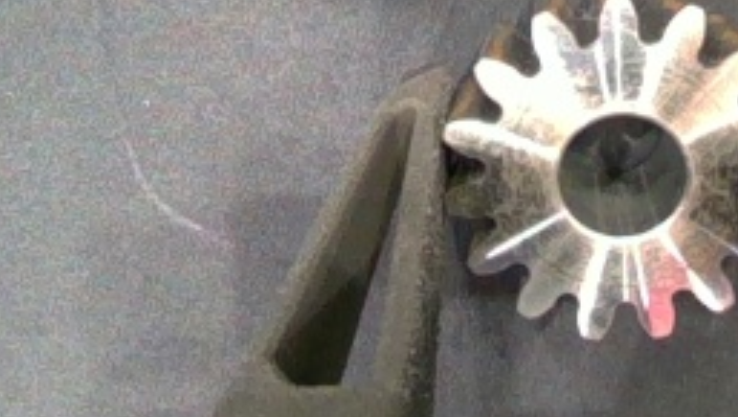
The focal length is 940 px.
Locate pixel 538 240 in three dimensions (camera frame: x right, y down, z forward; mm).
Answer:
(20, 4, 107)

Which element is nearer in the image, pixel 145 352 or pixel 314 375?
pixel 314 375

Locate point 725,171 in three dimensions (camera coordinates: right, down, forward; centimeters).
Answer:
(4.0, -0.4, 10.1)

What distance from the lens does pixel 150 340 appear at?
15.3 centimetres

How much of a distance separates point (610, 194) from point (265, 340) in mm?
46

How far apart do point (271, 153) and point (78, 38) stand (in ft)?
0.102

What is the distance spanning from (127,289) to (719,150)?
0.092 metres

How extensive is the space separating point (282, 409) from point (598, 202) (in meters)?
0.048

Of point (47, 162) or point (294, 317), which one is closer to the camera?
point (294, 317)

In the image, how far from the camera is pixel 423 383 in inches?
3.38

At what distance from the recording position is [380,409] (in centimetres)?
7.5

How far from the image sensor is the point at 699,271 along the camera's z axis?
105mm

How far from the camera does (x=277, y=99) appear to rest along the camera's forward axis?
136 millimetres

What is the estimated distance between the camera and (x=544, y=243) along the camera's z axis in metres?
0.107

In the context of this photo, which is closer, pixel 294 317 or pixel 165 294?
pixel 294 317

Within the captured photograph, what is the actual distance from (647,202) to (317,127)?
0.168 ft

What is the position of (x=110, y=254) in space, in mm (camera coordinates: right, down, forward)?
(-38, 7, 149)

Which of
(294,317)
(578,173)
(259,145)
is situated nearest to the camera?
(294,317)

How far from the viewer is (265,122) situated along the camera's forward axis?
13.7 centimetres

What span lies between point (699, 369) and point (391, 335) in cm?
7.6

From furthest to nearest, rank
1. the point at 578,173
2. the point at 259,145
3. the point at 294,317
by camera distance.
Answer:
the point at 259,145 → the point at 578,173 → the point at 294,317

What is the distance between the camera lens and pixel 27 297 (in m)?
0.154

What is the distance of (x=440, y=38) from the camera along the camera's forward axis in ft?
0.419
